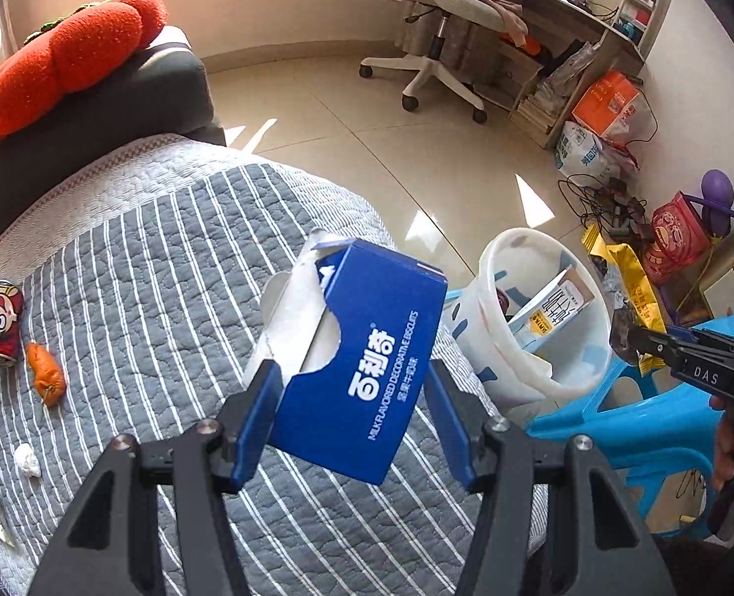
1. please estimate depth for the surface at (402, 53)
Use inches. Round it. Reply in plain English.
I'd estimate 50in.
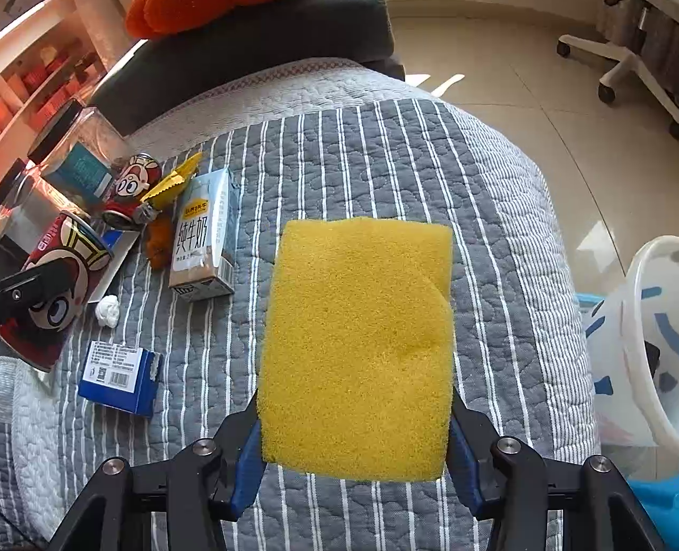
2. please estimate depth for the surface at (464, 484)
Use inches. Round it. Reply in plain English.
I'd estimate 3in.
